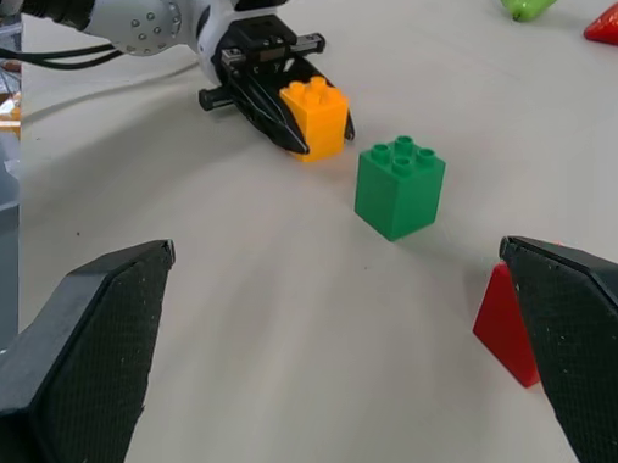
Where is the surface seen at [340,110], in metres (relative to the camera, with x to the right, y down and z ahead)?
(0.019, -0.076, 0.299)

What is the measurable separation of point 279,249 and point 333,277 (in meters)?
0.034

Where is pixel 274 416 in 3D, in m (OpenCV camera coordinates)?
(-0.013, 0.067, 0.176)

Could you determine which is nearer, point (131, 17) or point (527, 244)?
point (527, 244)

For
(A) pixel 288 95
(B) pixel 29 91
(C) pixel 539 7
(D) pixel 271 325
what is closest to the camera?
(D) pixel 271 325

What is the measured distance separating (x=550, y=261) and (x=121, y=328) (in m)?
0.074

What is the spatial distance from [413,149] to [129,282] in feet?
0.640

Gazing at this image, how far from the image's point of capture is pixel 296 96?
0.297 meters

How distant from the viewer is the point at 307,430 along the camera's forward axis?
6.73 inches

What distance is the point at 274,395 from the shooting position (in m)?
0.182

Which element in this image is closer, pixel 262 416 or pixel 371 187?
pixel 262 416

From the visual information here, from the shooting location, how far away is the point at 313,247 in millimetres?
248

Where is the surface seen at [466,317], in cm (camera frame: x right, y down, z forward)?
(6.9, 3.8, 21.0)

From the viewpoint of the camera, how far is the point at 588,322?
0.240ft

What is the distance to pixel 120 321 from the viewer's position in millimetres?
76

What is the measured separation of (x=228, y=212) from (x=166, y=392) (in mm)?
113

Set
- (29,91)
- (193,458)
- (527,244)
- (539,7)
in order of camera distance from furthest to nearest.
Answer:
(539,7) > (29,91) > (193,458) > (527,244)

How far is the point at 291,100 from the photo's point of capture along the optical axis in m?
0.296

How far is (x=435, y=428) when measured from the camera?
17.1 cm

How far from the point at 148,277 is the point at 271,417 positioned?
10.6 cm

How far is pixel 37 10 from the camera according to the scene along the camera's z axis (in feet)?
0.988

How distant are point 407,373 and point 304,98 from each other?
17.7 cm

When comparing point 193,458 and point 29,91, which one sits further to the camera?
point 29,91
